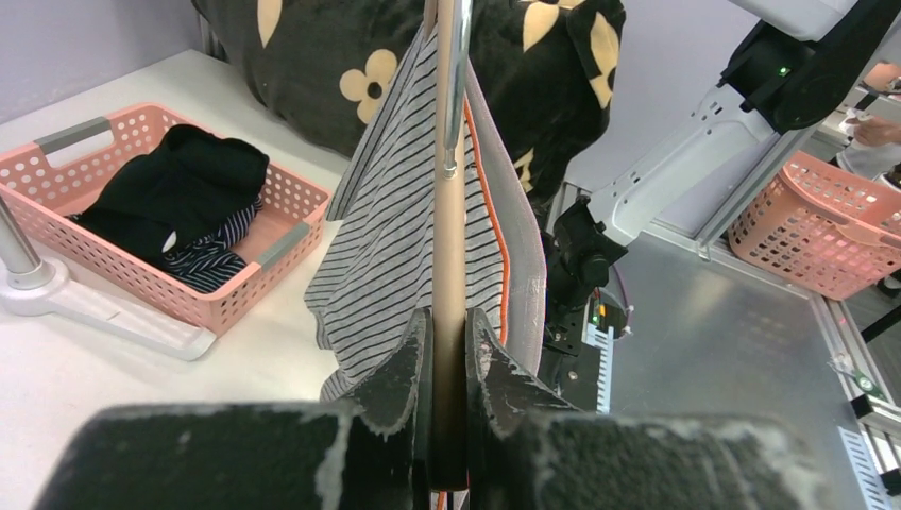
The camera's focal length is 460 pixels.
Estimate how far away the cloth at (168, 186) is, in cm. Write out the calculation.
True span: about 10.4 cm
Opposite edges: (143, 155), (208, 235)
Apparent span = sqrt((208 - 143)^2 + (235 - 155)^2) = 103 px
Distance = focal length * true span / apparent span = 460 * 10.4 / 103 = 46.4 cm
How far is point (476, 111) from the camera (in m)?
0.167
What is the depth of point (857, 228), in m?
0.742
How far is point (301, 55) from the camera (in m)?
0.634
